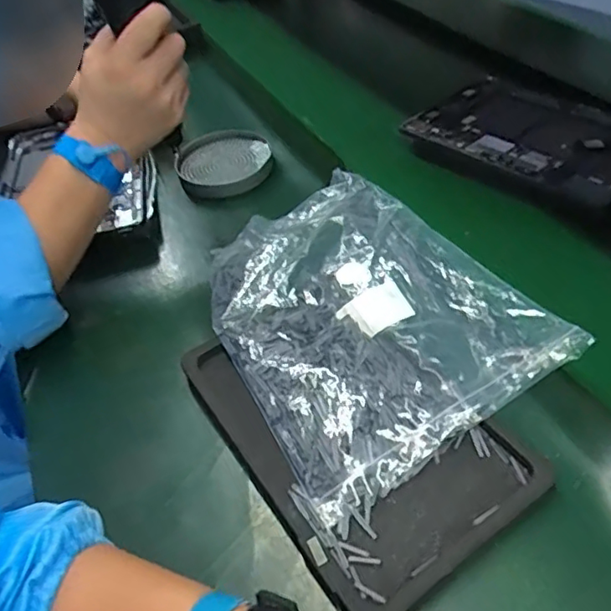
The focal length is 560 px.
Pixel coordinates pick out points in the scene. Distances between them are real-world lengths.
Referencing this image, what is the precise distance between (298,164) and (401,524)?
17.34 inches

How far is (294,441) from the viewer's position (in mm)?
389

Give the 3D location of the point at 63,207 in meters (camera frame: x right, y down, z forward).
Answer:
(-0.211, -0.085, 0.487)

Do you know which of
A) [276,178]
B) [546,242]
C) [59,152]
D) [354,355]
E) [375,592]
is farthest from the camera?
[276,178]

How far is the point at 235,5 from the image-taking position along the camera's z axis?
3.723ft

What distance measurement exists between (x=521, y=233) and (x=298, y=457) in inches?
12.99

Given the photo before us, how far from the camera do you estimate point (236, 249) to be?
1.780 feet

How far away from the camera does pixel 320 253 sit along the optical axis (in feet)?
1.676

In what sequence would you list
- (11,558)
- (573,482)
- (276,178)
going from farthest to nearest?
1. (276,178)
2. (573,482)
3. (11,558)

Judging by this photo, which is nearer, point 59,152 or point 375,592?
point 375,592

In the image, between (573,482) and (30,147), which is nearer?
(573,482)

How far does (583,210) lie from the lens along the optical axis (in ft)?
1.778

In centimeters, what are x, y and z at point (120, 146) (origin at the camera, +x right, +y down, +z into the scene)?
(-17.0, -14.6, 51.5)

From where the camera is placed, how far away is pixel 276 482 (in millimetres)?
375

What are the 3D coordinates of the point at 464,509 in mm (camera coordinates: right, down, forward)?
(100, 128, 352)

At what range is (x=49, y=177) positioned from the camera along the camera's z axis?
47.8cm

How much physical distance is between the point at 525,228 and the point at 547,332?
0.176 m

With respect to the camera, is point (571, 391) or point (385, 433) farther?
point (571, 391)

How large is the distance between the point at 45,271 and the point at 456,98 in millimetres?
538

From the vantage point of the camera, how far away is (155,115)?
496 mm

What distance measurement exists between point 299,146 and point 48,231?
30.4 cm

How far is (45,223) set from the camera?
493mm

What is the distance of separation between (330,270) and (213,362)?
0.132m
